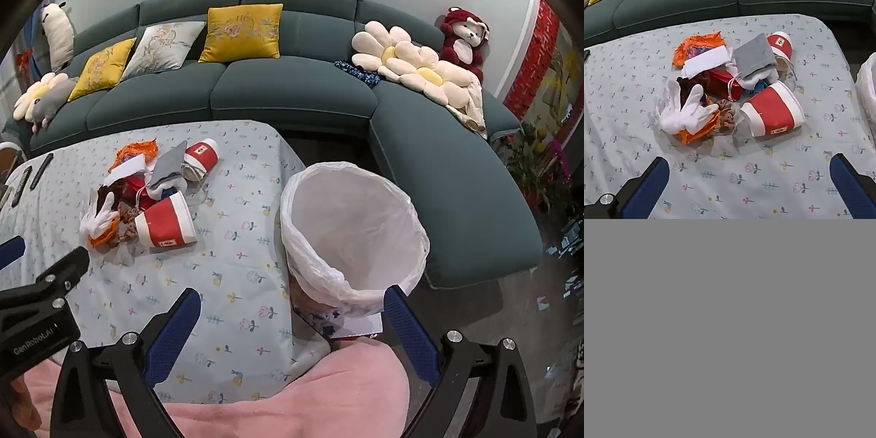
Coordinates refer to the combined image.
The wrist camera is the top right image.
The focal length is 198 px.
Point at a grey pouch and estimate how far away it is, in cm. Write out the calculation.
Pixel: (753, 55)
Edge pixels: (735, 63), (771, 49)
Size in the image = √((771 - 735)² + (63 - 49)²) = 39 px
True size ≈ 7.5 cm
Depth = focal length × true size / size in the image = 198 × 7.5 / 39 = 38.1 cm
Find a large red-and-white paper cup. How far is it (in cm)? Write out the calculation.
Pixel: (773, 111)
Edge pixels: (762, 91), (782, 132)
Size in the image = √((782 - 762)² + (132 - 91)²) = 46 px
True size ≈ 7.4 cm
Depth = focal length × true size / size in the image = 198 × 7.4 / 46 = 31.9 cm
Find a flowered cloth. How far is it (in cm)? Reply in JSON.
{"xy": [714, 194], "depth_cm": 27.2}
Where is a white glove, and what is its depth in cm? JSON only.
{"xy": [689, 111], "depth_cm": 31.9}
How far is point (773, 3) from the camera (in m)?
0.821
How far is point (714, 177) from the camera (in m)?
0.288
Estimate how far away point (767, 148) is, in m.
0.309
